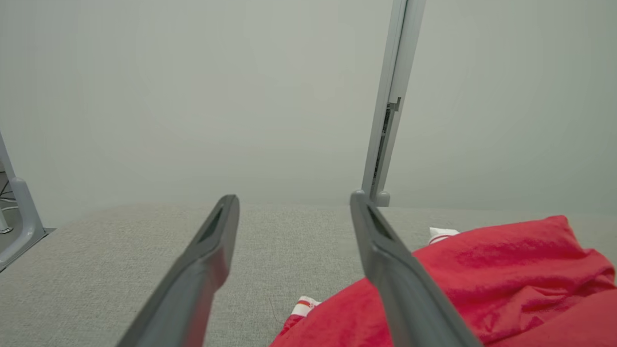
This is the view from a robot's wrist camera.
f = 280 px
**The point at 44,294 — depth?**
It's about 10.0 inches away.

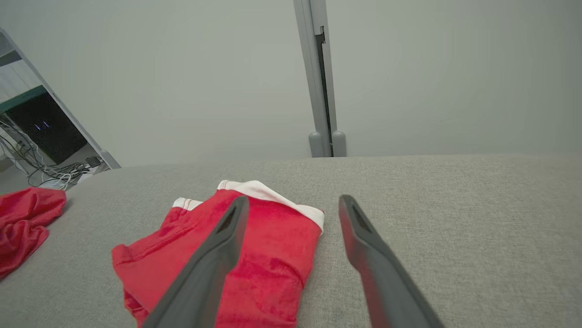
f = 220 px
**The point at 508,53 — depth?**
It's about 17.0 inches away.

